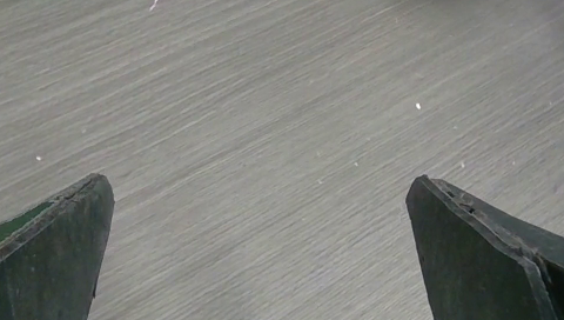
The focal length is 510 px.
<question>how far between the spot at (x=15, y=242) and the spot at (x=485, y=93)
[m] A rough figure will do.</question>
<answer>0.44 m.</answer>
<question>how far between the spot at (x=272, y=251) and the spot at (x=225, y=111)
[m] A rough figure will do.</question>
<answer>0.11 m.</answer>
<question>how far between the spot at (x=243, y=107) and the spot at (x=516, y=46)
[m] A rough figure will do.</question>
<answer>0.27 m.</answer>
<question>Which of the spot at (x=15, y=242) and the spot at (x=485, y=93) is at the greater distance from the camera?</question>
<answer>The spot at (x=485, y=93).</answer>
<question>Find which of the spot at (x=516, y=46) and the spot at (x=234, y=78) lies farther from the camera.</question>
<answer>The spot at (x=516, y=46).</answer>
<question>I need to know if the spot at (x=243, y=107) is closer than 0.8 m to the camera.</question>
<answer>Yes.</answer>
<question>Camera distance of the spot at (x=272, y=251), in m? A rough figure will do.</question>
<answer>0.38 m.</answer>
